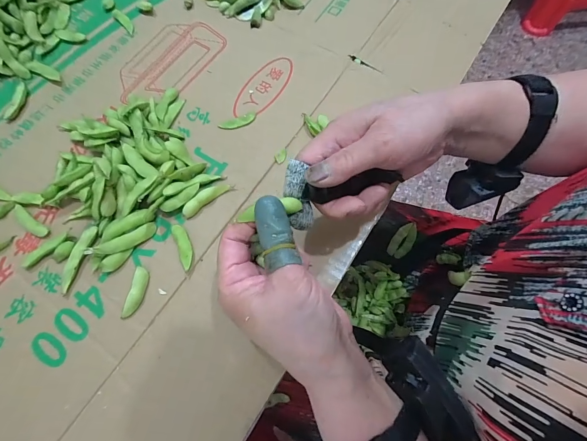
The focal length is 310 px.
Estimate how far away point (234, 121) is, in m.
0.327
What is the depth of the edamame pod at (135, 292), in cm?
26.7
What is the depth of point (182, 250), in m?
0.280
